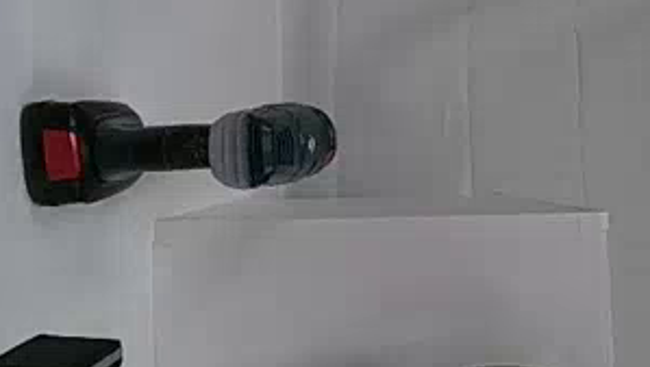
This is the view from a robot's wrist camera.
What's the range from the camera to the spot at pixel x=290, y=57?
100.7 centimetres
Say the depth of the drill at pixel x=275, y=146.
25.0 centimetres
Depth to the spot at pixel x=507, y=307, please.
40.3 centimetres
